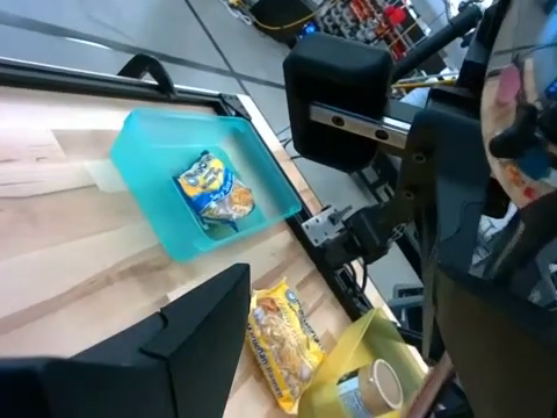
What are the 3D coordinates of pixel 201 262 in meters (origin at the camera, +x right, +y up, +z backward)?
(-0.096, -0.068, -0.483)

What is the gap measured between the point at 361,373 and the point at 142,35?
98.64 inches

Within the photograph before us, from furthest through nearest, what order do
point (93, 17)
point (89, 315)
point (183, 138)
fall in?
point (93, 17)
point (183, 138)
point (89, 315)

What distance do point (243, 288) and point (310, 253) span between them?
2.003ft

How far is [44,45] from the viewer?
174.8 centimetres

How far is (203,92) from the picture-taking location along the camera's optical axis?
27.51 inches

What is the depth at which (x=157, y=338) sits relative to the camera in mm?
65

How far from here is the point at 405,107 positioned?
6.23 inches

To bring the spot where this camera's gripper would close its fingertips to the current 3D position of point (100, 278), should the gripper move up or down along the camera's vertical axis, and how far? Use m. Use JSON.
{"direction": "down", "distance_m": 0.046}

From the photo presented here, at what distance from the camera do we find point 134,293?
0.392m

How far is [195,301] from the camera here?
8.1cm

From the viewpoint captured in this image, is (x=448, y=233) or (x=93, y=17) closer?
(x=448, y=233)

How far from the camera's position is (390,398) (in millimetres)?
422

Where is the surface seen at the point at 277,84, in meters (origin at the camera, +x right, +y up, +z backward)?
(0.001, 1.243, -3.772)

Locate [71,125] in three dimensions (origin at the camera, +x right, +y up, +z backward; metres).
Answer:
(-0.236, 0.095, -0.451)

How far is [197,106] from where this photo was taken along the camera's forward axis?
0.685 metres

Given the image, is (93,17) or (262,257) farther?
(93,17)

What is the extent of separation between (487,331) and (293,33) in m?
4.774

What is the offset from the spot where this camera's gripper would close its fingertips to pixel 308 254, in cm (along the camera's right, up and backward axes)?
(3.6, -6.5, -58.6)

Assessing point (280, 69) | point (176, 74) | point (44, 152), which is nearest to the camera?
point (44, 152)

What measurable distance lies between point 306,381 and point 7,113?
0.440m

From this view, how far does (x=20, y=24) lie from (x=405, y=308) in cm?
212.2

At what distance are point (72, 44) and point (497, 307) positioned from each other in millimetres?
2231

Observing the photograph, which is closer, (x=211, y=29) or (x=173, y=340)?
(x=173, y=340)

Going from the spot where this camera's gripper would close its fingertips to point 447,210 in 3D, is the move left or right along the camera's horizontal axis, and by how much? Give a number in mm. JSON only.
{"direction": "right", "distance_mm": 37}

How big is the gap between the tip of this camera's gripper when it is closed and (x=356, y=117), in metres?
0.079

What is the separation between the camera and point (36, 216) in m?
0.363
